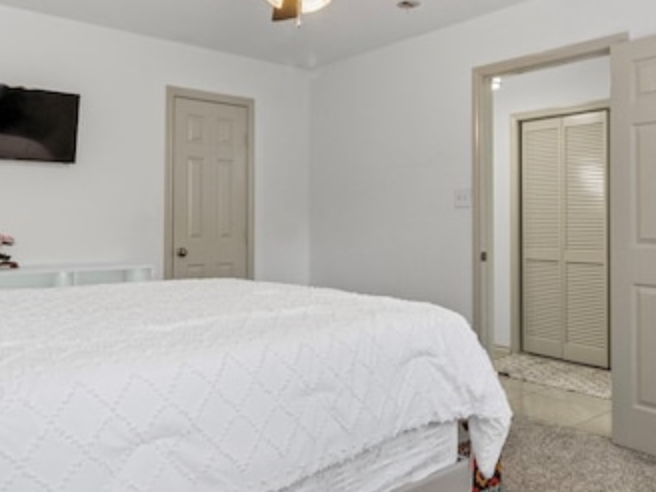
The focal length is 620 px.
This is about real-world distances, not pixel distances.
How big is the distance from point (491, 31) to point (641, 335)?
2.01m

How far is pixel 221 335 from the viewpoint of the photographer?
1.65 meters

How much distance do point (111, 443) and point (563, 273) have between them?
4.60 metres

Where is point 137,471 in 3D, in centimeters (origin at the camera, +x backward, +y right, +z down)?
(-131, -40, 47)

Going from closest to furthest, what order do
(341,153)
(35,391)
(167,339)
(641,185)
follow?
(35,391) < (167,339) < (641,185) < (341,153)

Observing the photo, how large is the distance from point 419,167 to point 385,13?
1.09 m

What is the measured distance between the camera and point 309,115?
207 inches

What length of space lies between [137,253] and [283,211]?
4.30 feet

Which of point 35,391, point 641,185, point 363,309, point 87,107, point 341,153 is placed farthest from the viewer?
point 341,153

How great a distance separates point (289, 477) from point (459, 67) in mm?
3201

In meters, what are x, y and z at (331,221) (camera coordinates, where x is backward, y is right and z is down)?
(-5.08, 0.02, -0.22)

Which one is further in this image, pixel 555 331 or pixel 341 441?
pixel 555 331

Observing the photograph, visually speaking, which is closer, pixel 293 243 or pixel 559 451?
pixel 559 451

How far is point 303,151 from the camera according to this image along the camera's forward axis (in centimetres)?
525

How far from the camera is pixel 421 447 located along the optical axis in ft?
6.46

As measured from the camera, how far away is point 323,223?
16.9ft

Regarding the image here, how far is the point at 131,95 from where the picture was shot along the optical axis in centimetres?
426

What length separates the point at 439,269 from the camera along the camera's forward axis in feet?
13.9

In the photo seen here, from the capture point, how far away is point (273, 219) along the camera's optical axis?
5076 mm

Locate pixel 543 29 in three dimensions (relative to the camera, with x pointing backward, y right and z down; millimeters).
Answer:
(-3583, 1259, -1280)

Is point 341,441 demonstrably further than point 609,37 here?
No

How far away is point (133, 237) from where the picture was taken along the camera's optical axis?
430cm

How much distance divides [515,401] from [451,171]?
1.56m
